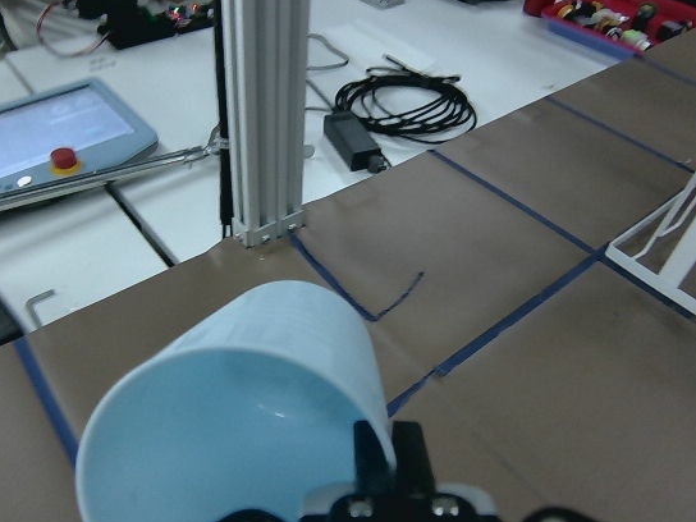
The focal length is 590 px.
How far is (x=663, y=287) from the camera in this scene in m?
0.569

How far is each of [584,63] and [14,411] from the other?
1079mm

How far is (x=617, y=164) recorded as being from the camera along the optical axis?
73.4 centimetres

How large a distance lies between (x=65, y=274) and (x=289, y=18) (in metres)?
0.382

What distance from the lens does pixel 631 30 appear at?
1.180 m

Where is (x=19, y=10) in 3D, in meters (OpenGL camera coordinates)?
(-0.665, 0.507, -1.188)

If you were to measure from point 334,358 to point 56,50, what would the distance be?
106.1 centimetres

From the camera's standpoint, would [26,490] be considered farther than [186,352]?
Yes

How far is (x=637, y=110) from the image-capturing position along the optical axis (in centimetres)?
83.9

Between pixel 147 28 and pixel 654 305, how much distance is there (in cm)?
93.4

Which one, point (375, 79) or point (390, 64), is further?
point (390, 64)

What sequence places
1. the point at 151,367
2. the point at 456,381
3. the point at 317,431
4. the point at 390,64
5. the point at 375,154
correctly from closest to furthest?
the point at 151,367 → the point at 317,431 → the point at 456,381 → the point at 375,154 → the point at 390,64

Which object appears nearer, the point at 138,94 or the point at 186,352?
the point at 186,352

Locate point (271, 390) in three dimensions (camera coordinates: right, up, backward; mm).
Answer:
(-27, -47, -215)

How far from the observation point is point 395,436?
0.149 meters

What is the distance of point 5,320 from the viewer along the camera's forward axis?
557 mm

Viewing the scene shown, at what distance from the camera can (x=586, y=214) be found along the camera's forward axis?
0.658 meters

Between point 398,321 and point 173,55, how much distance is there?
28.82 inches

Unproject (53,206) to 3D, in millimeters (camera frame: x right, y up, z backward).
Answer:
(-357, 66, -719)

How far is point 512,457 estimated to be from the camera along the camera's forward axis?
44.0 centimetres

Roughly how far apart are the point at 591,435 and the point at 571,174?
358 mm

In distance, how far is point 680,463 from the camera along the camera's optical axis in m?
0.445

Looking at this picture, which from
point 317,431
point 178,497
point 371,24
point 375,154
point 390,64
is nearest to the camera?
point 178,497
